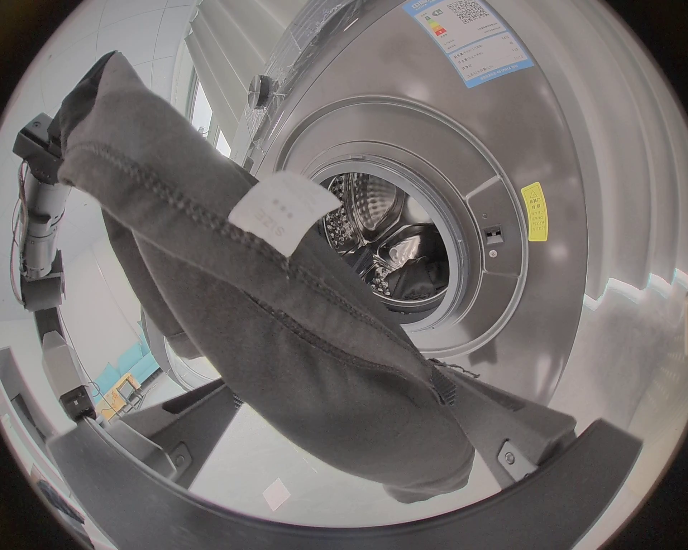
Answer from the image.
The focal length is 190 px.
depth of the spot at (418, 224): 0.499 m.
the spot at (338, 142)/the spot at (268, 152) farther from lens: The spot at (268, 152).
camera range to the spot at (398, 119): 0.150 m.
